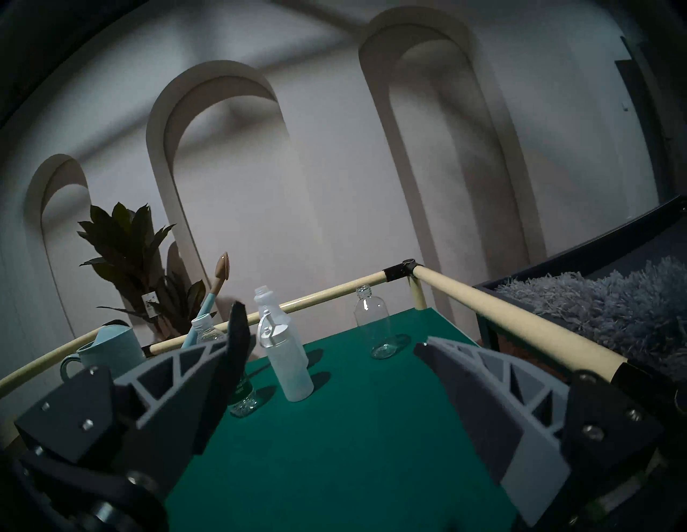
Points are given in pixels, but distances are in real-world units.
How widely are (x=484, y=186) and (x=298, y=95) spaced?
1299mm

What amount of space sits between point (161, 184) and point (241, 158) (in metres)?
0.495

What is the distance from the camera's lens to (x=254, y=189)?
5.213 feet

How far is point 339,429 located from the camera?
1.089ft

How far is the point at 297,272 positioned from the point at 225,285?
482mm

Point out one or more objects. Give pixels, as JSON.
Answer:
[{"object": "duster", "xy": [613, 301]}]

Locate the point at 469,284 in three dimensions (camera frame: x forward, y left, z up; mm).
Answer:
(1730, -881, -131)

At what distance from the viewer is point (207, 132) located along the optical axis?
60.67 inches

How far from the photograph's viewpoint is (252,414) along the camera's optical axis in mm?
425

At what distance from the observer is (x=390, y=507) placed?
205 mm

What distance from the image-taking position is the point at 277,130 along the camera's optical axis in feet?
5.099

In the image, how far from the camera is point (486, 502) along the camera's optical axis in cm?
17.5

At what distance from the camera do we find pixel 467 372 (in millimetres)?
78

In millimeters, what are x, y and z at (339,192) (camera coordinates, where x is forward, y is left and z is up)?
(1429, 2, 401)

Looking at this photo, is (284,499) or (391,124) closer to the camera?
(284,499)

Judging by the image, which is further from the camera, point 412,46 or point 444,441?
point 412,46

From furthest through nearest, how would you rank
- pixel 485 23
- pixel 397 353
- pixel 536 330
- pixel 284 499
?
pixel 485 23 > pixel 397 353 > pixel 284 499 > pixel 536 330

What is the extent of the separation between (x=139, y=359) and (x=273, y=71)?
5.106 ft
